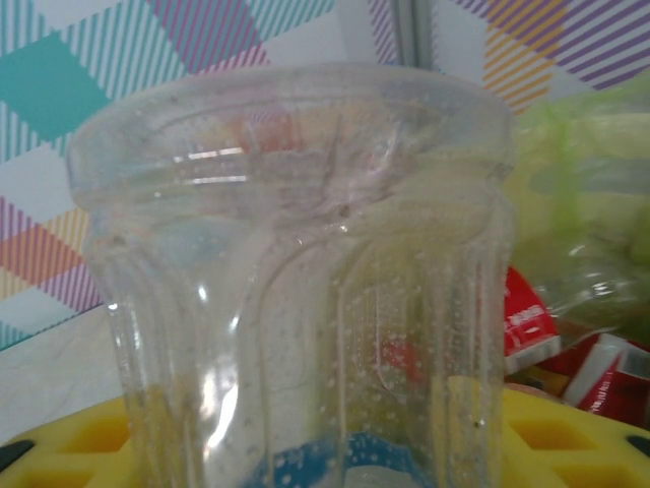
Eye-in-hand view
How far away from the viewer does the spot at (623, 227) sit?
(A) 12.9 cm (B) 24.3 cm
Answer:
B
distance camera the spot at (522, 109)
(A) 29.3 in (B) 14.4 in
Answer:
B
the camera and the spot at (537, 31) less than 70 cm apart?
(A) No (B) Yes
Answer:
B
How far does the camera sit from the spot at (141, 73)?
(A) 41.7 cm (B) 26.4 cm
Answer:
A
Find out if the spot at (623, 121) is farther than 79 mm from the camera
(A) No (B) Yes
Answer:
B
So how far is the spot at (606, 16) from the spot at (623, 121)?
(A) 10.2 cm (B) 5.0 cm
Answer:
A
